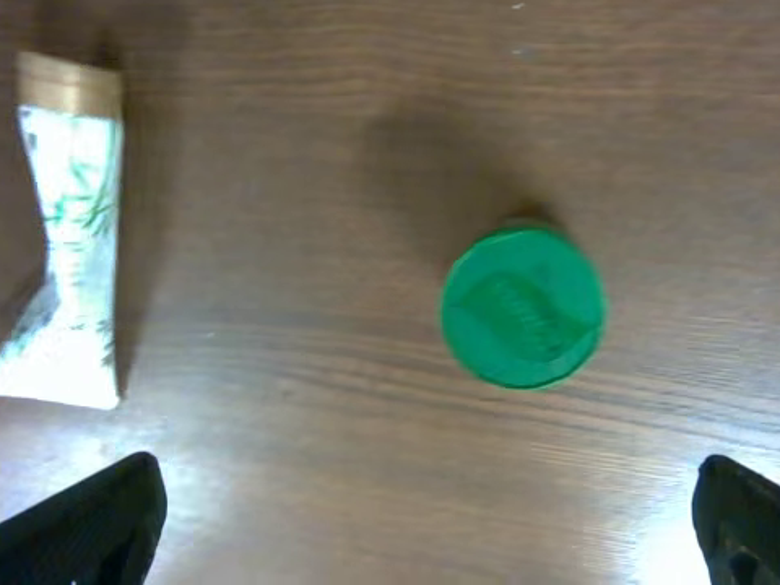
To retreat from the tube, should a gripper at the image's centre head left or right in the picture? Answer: right
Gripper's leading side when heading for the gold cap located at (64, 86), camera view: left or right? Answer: left
